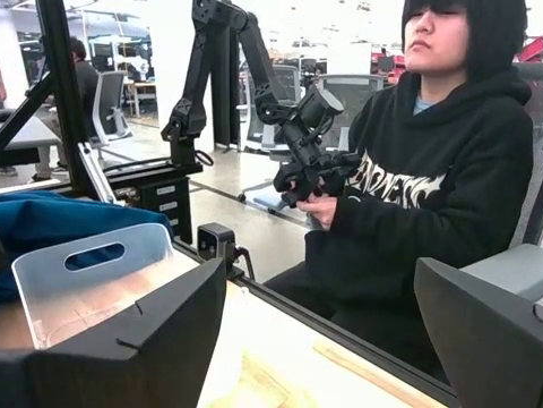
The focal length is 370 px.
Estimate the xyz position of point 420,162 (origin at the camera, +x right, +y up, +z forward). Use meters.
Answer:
(0.243, 0.067, 0.585)

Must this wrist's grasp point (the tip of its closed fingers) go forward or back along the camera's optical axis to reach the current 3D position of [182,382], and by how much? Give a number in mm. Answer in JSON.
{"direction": "back", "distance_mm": 33}

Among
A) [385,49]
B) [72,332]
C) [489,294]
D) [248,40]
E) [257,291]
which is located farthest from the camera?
[385,49]

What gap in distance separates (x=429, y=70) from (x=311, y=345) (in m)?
0.467

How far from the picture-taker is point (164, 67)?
411.8 centimetres

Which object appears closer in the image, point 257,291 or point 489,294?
point 489,294

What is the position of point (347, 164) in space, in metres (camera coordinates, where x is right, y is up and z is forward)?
(0.123, 0.063, 0.585)

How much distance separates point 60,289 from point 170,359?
0.408 metres

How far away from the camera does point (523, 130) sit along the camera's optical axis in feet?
1.668

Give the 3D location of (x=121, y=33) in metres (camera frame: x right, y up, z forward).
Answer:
(-1.627, 1.855, 4.062)

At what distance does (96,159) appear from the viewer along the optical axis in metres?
0.748

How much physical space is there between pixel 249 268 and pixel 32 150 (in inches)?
33.16

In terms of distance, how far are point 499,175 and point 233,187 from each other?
3078 mm

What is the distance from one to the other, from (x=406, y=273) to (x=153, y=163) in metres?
0.671

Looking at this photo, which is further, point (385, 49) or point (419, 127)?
point (385, 49)

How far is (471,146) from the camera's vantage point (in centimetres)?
53.2

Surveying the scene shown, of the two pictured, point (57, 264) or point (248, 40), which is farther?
point (248, 40)

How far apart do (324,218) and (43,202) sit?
0.385 m

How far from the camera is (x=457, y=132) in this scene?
55.0 cm

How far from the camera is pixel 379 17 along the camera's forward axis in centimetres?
351.5

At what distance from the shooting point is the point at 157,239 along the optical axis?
0.488 metres

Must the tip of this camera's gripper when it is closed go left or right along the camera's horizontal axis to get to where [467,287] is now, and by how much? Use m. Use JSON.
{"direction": "right", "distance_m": 0.029}

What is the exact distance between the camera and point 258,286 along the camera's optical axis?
0.433 metres

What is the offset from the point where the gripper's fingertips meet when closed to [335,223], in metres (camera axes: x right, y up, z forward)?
(0.088, -0.012, 0.480)

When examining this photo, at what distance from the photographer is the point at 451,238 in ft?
1.689

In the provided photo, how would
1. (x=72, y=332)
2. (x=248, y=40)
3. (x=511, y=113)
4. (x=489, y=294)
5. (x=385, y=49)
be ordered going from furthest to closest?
(x=385, y=49) → (x=248, y=40) → (x=511, y=113) → (x=72, y=332) → (x=489, y=294)

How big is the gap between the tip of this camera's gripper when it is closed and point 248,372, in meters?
0.236
